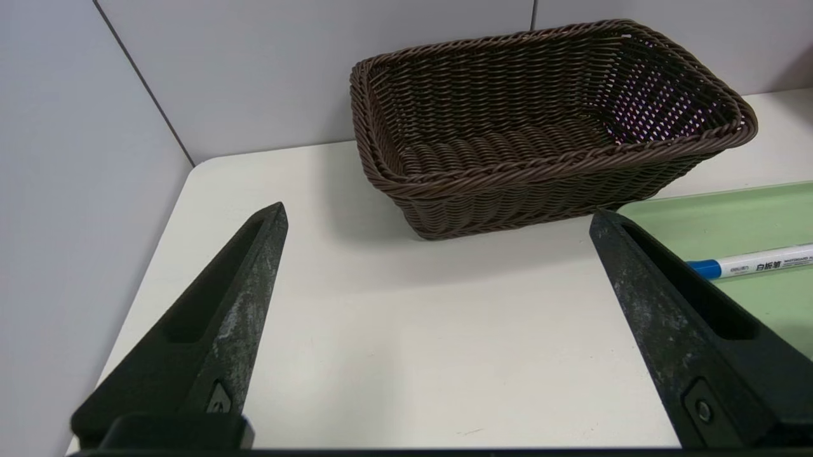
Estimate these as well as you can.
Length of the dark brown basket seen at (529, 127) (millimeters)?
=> approx. 296 millimeters
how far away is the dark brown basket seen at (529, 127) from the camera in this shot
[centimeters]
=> approx. 45.4 centimeters
